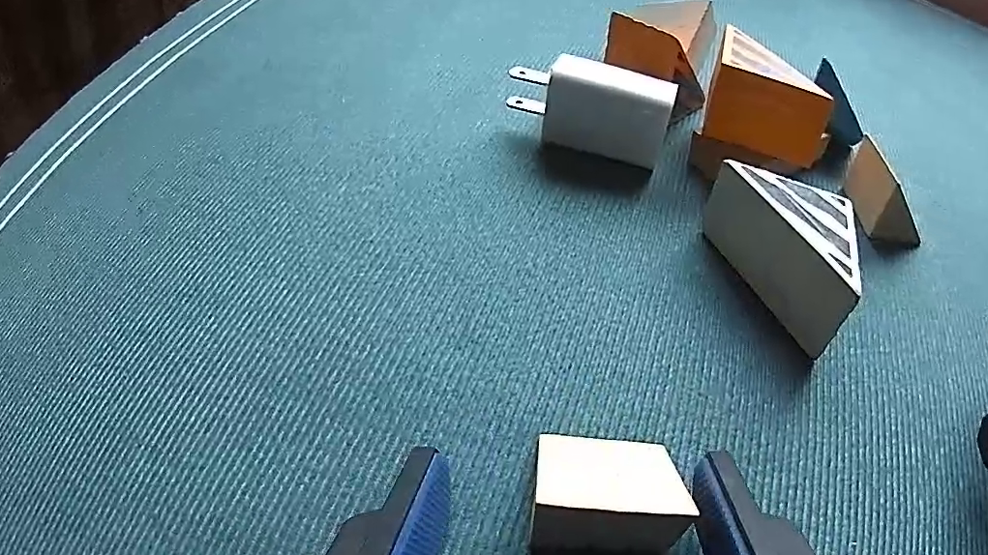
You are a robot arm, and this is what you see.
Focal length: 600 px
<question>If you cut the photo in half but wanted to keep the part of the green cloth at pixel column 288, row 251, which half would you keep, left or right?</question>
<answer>left</answer>
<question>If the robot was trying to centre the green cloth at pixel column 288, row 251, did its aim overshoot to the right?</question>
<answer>yes</answer>
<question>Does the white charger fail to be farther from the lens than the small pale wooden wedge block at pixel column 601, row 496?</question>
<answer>no</answer>
